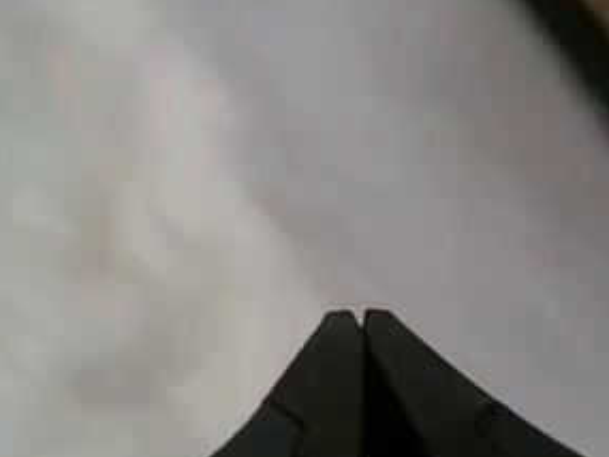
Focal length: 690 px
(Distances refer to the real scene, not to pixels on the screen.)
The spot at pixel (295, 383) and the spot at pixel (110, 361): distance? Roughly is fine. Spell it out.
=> nineteen centimetres
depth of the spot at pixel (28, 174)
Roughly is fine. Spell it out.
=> twenty-eight centimetres
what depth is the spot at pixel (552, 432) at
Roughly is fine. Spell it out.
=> twenty-five centimetres
